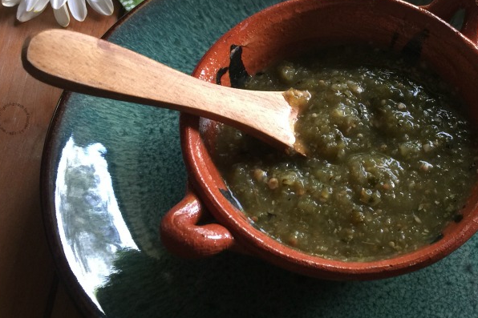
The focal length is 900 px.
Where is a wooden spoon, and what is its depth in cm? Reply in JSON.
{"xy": [154, 85], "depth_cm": 28.6}
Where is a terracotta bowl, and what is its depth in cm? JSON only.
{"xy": [336, 28], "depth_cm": 33.7}
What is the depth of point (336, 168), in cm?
31.2
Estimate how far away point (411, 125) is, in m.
0.323
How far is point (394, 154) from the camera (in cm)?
31.7
